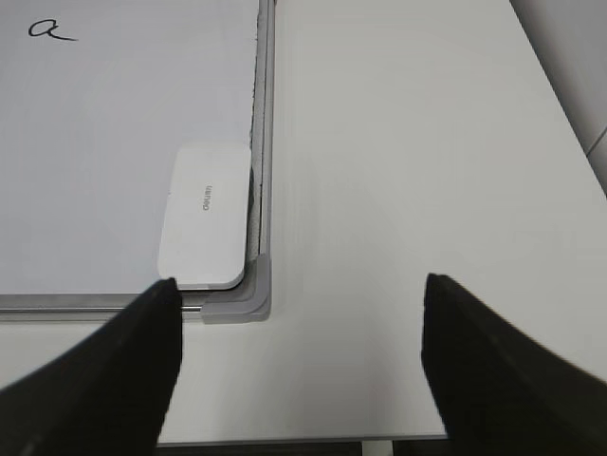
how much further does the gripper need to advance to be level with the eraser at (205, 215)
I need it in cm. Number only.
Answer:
21.3
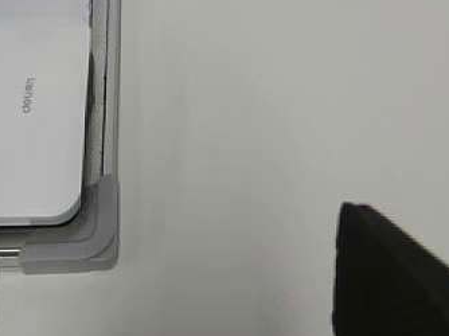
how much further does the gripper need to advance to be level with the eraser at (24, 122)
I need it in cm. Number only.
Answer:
21.1
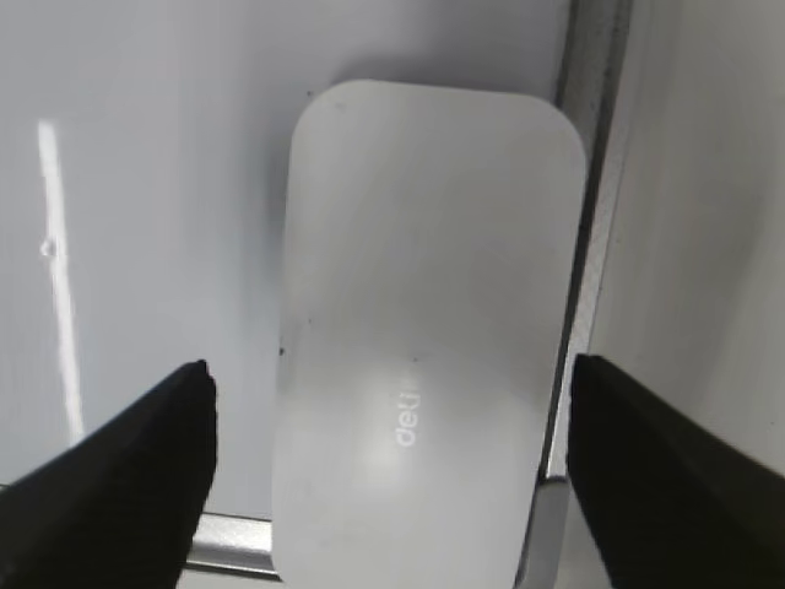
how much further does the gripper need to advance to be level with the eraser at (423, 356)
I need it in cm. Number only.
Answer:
1.8
